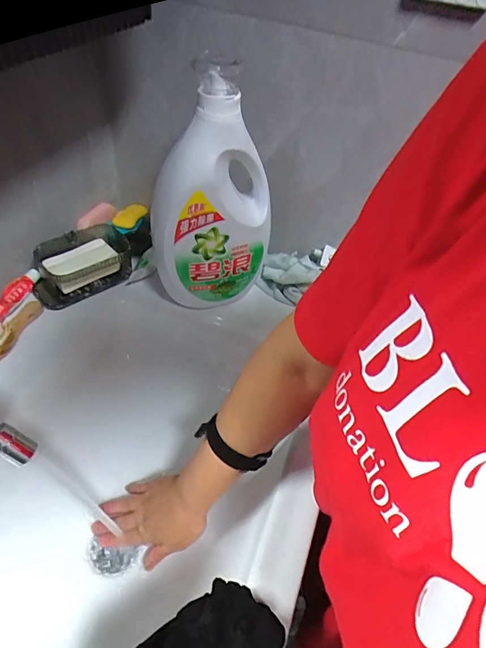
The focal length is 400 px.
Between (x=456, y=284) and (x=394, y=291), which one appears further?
(x=394, y=291)

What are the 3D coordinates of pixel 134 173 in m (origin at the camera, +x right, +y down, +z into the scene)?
(-0.206, -0.286, 0.764)

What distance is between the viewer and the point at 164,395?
63.3 cm

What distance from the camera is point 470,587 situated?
161 millimetres

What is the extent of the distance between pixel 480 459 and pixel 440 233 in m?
0.109

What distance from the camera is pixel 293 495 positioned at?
1.517 feet

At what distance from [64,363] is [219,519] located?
1.011 feet

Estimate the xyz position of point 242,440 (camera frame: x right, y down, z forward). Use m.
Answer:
(0.000, 0.122, 0.420)

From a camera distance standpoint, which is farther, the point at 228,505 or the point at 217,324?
the point at 217,324

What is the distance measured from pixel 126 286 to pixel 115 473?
290 millimetres

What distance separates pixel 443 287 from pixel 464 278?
0.011m

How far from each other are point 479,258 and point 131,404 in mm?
534

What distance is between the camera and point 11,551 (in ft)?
1.593

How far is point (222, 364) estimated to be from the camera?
653 millimetres

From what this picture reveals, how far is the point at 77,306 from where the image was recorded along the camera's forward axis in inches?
24.63

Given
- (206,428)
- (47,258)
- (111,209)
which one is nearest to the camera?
(206,428)

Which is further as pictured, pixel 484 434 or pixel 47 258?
pixel 47 258

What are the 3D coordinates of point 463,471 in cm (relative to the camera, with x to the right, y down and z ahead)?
(9.5, 6.3, 17.3)

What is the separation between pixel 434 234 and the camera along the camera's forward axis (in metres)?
0.208

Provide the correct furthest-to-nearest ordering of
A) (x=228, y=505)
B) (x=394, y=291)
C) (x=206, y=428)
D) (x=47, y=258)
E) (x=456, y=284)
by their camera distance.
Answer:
(x=47, y=258)
(x=228, y=505)
(x=206, y=428)
(x=394, y=291)
(x=456, y=284)

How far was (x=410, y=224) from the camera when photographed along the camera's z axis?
22.3 centimetres

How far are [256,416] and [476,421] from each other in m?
0.256

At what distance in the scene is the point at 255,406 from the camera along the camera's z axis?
0.401 metres
